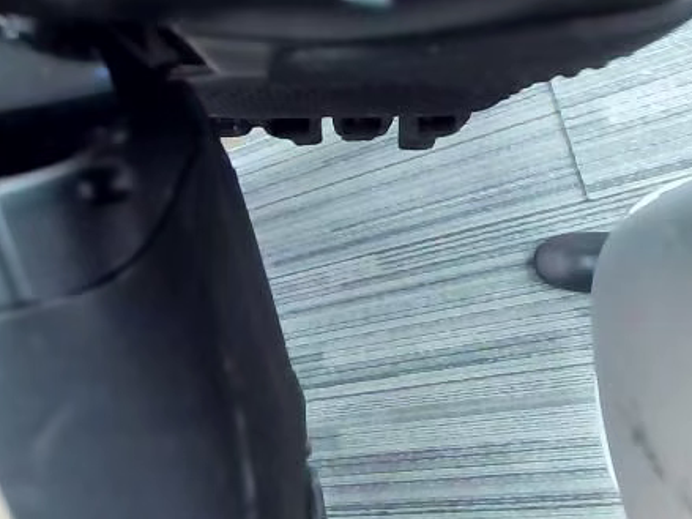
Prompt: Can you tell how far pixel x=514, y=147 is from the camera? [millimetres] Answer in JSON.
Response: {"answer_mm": 591}

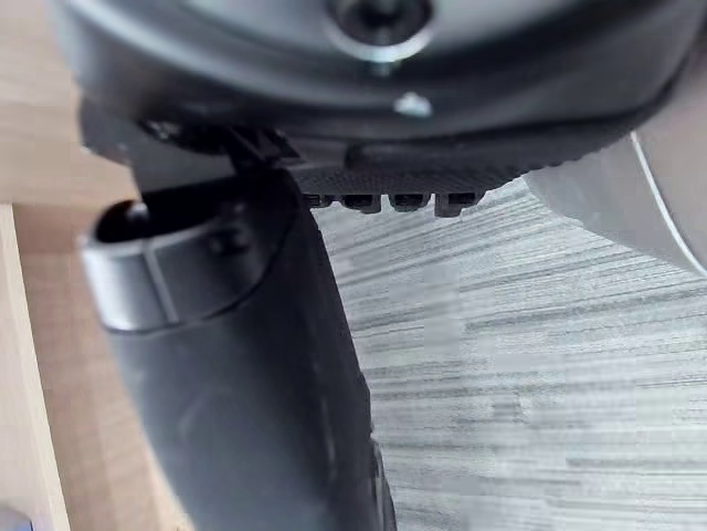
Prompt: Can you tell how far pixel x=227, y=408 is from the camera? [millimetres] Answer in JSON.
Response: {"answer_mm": 46}

